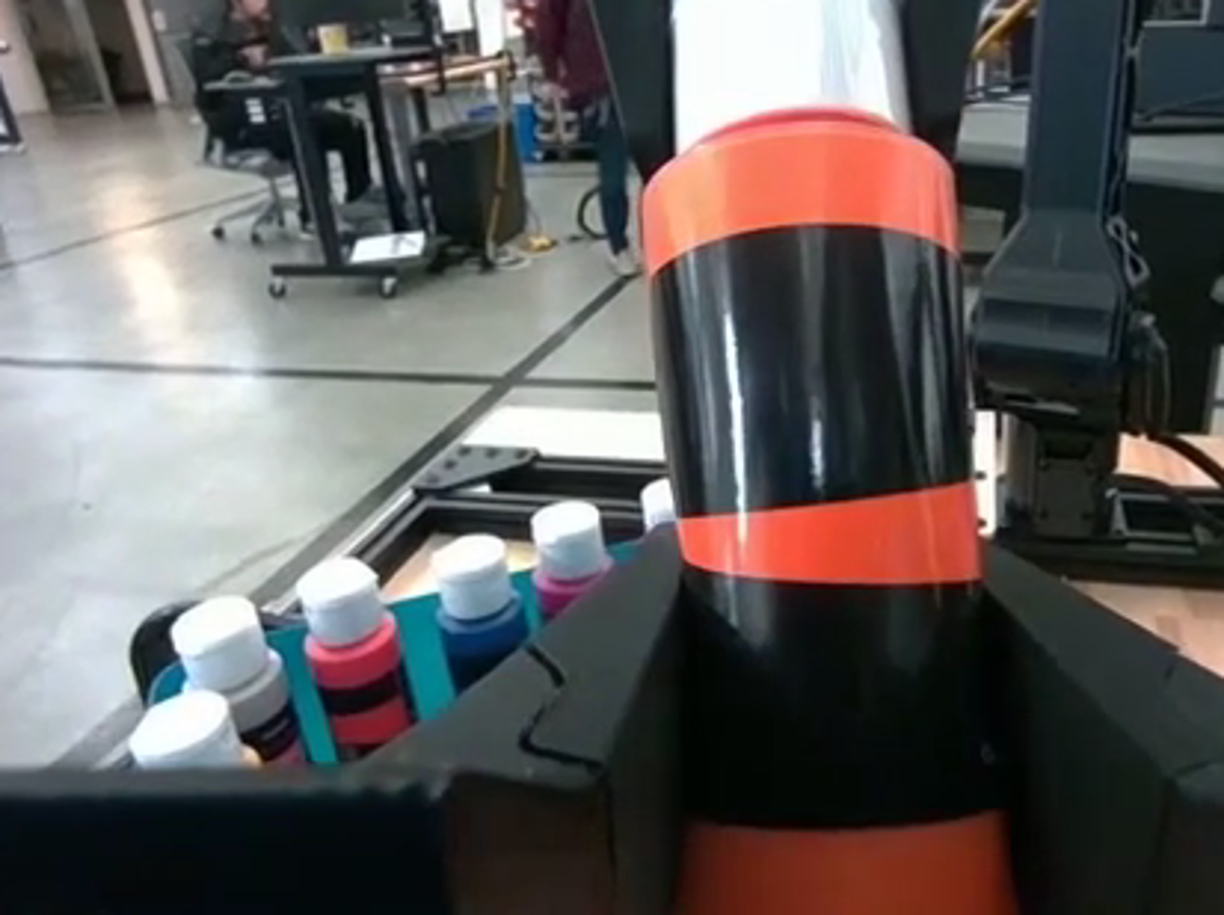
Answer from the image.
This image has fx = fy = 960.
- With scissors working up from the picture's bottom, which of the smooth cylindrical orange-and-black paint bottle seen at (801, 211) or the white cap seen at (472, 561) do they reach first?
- the white cap
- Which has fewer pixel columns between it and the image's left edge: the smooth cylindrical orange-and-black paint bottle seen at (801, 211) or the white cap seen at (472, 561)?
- the white cap
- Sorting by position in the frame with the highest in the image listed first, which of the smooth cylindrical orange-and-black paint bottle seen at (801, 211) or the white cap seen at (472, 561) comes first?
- the smooth cylindrical orange-and-black paint bottle
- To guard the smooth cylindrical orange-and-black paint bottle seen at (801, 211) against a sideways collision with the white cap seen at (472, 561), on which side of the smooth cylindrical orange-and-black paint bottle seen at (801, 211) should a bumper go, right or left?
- left
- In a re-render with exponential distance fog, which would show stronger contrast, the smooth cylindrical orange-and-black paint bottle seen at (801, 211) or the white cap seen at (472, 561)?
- the smooth cylindrical orange-and-black paint bottle
